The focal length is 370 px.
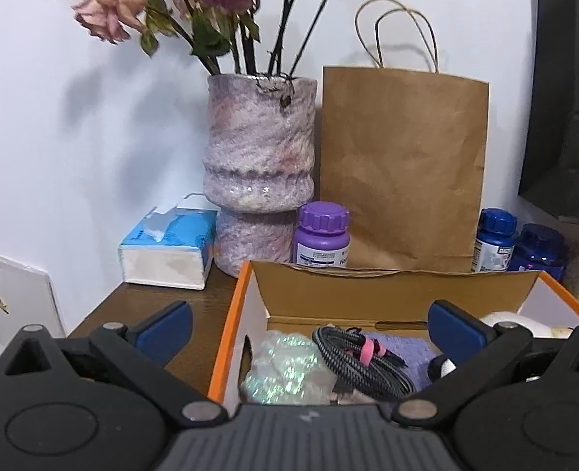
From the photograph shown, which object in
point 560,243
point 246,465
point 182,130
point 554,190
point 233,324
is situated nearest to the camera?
point 246,465

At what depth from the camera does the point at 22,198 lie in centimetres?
61.4

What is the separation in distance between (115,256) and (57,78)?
1.103 feet

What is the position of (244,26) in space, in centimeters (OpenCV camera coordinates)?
(-4.7, -20.0, 31.4)

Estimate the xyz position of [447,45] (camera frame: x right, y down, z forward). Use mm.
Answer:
(201, -243, 398)

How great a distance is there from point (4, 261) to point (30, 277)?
102 millimetres

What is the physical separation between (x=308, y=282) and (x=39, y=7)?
0.67m

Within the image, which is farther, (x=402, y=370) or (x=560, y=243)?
(x=560, y=243)

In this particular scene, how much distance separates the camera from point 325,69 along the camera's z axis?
0.40 metres

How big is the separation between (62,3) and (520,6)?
2.366 ft

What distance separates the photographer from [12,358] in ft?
0.23

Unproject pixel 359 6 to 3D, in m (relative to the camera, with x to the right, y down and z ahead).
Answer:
(0.086, -0.290, 0.399)

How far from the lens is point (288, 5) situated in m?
0.29

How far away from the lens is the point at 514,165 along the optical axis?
0.44 m

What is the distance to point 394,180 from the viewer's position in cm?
40.5

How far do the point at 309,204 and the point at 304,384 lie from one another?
23.3 centimetres

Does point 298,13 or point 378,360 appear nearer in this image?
point 378,360

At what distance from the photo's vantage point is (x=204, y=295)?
40.9 cm

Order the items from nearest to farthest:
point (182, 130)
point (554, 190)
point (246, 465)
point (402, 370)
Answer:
point (246, 465), point (402, 370), point (554, 190), point (182, 130)

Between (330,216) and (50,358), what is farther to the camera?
(330,216)

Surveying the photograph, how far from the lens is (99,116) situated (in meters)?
0.52

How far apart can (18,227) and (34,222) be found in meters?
0.07

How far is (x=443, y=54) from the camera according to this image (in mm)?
404
